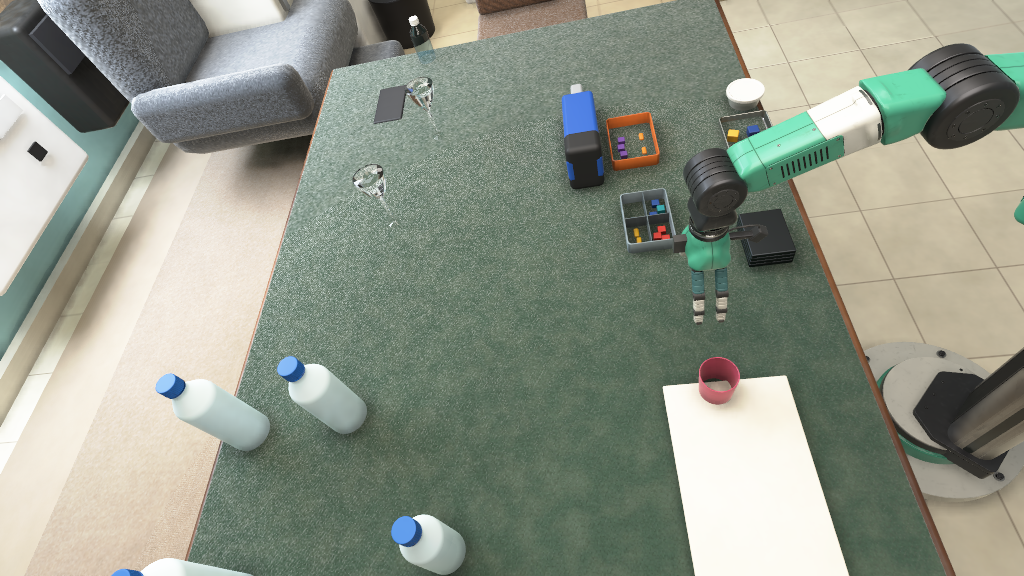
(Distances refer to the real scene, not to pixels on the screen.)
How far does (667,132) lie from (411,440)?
3.364 feet

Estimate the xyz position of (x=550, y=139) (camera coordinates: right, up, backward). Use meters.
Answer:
(0.110, 0.423, -1.550)

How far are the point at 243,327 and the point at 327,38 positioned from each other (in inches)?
55.92

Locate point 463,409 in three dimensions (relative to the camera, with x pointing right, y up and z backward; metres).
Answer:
(-0.102, -0.255, -1.144)

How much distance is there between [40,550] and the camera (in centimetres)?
199.5

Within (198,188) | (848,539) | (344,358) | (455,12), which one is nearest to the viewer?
(848,539)

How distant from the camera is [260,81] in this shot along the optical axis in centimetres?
223.5

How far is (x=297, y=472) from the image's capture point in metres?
1.143

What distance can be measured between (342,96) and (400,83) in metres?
0.212

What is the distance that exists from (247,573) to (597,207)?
43.09 inches

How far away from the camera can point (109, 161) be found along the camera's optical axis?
3.178 m

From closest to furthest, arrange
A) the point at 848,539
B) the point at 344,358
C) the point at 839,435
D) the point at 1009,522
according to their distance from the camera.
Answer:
the point at 848,539 → the point at 839,435 → the point at 344,358 → the point at 1009,522

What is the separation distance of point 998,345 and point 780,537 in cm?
139.2

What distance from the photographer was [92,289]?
2764mm

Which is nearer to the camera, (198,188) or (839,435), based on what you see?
(839,435)

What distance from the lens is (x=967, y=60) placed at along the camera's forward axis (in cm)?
66.2

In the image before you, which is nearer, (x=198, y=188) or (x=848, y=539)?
(x=848, y=539)

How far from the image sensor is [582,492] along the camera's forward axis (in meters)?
1.003

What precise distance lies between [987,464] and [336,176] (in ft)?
6.413

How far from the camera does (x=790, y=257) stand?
1159 millimetres

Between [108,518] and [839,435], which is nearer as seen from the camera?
[839,435]

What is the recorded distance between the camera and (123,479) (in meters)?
2.089

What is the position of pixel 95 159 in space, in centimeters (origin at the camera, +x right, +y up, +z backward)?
(-236.3, 72.9, -309.0)
